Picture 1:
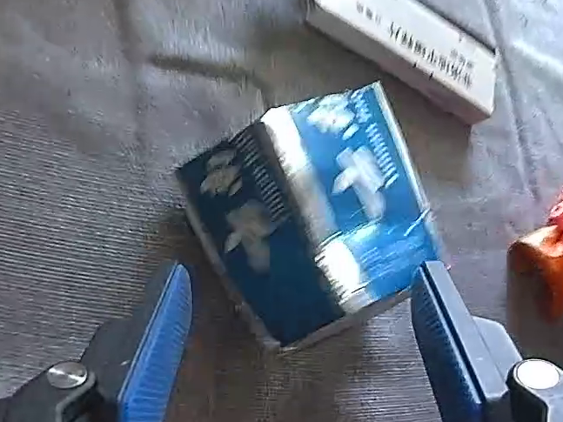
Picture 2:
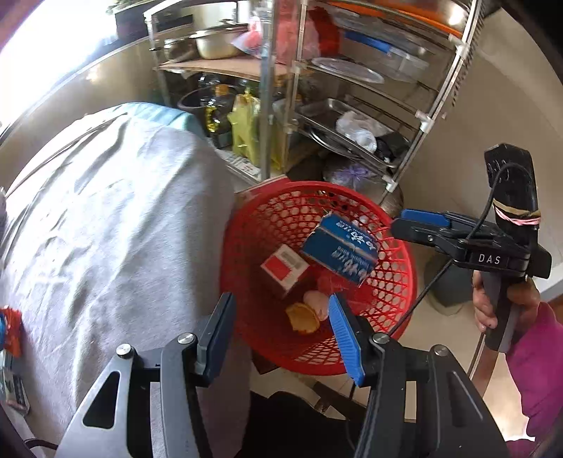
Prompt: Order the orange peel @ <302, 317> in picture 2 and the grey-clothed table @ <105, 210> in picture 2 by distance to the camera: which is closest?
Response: grey-clothed table

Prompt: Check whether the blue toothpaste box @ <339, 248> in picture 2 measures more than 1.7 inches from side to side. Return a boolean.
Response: true

